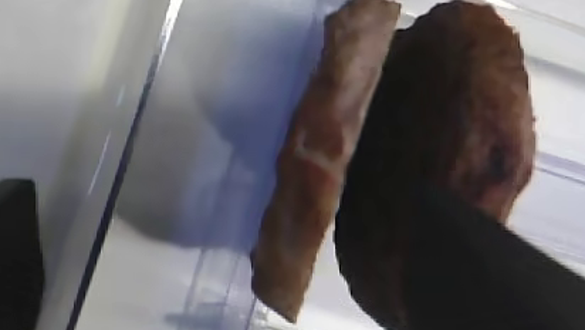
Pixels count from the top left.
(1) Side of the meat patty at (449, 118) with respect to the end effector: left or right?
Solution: right
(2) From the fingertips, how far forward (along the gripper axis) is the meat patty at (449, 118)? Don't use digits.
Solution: five centimetres
